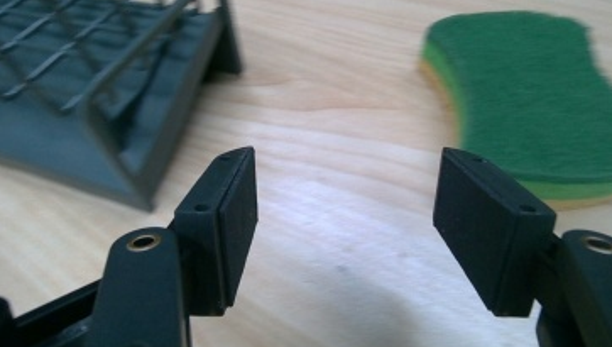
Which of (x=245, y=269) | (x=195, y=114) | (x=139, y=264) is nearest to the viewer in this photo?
(x=139, y=264)

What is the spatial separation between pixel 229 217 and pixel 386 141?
112 mm

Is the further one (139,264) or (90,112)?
(90,112)

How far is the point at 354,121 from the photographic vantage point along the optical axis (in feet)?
0.592

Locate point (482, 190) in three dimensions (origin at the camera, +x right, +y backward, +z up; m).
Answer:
(0.040, -0.081, -0.004)

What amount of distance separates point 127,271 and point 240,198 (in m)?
0.031

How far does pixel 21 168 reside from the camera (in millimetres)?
171

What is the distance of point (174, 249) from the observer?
2.62 inches

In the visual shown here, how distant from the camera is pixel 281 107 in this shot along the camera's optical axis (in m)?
0.189

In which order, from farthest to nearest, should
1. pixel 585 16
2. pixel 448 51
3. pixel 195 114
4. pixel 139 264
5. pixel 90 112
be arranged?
pixel 585 16, pixel 195 114, pixel 448 51, pixel 90 112, pixel 139 264

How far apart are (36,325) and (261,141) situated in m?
0.123

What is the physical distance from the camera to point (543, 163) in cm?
12.8

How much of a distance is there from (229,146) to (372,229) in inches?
3.09

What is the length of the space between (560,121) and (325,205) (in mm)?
97

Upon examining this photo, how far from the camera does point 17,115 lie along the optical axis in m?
0.155

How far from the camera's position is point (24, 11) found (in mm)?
191

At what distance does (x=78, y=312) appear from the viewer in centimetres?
6.7

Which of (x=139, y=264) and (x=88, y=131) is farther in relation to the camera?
(x=88, y=131)

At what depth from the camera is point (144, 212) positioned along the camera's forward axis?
159 mm

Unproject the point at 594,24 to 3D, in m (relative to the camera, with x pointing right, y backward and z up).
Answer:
(0.175, -0.214, 0.090)

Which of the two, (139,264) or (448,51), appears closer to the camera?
(139,264)

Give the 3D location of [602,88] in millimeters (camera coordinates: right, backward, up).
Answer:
(120, -143, 34)

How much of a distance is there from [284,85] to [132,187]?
94 mm
